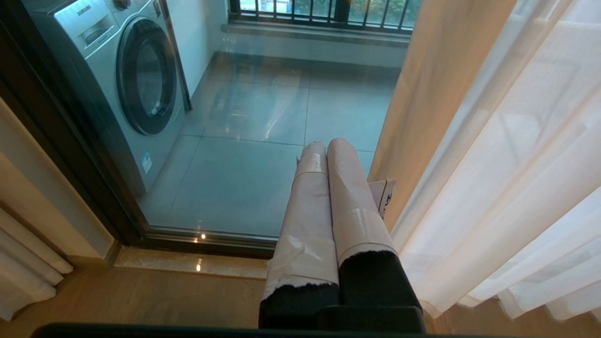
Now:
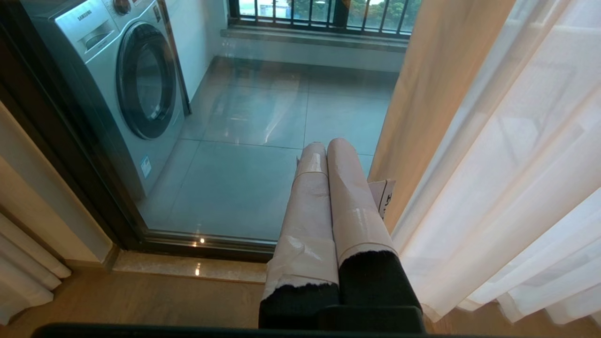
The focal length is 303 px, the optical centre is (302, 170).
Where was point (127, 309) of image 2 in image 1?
[129, 304]
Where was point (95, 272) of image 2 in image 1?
[97, 267]
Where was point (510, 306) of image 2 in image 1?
[510, 303]
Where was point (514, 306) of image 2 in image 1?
[514, 302]
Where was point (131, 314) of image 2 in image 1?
[132, 309]
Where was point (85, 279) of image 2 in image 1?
[87, 274]
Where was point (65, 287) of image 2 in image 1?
[67, 283]
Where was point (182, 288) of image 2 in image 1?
[183, 284]
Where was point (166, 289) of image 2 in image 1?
[168, 285]
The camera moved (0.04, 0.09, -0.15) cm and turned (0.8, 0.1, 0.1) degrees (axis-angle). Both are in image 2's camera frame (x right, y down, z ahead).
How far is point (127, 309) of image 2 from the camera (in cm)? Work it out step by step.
Match in image 1: (129, 304)
Lens distortion: small
Corrected for the turn = (129, 304) rotated by (-0.8, -0.1, -0.1) degrees = (127, 310)
Disparity in y = 310 - 309 = 1 px, too small to triangulate
Depth by eye ~ 104.6 cm
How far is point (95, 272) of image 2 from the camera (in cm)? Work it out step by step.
Match in image 1: (97, 267)
Lens distortion: small
Corrected for the turn = (97, 267) rotated by (-0.8, -0.1, -0.1) degrees = (95, 272)
Disparity in x = 95 - 95 = 0 px, too small to triangulate
Depth by eye ~ 114.6 cm
